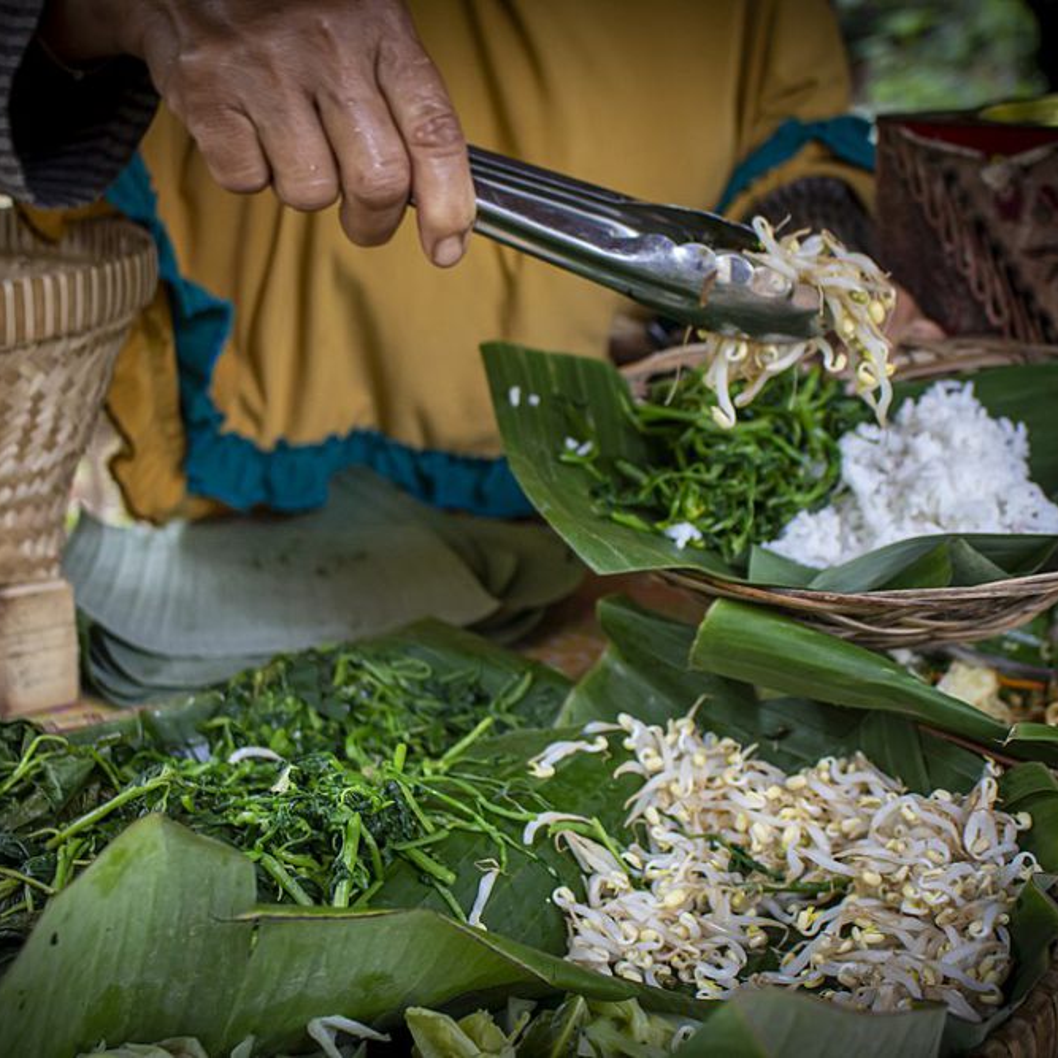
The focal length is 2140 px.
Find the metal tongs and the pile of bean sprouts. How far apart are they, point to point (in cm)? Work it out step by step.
Metal tongs: pixel (638, 249), depth ≈ 71.6 cm
Pile of bean sprouts: pixel (792, 876), depth ≈ 68.1 cm
Offset in the image plane ≈ 20.9 cm
Depth offset = 71.6 - 68.1 = 3.5 cm
Straight-line distance = sqrt(offset in the image plane^2 + depth offset^2) = sqrt(20.9^2 + 3.5^2) = 21.2 cm
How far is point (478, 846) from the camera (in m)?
0.680
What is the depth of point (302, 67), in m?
0.706
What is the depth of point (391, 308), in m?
1.009
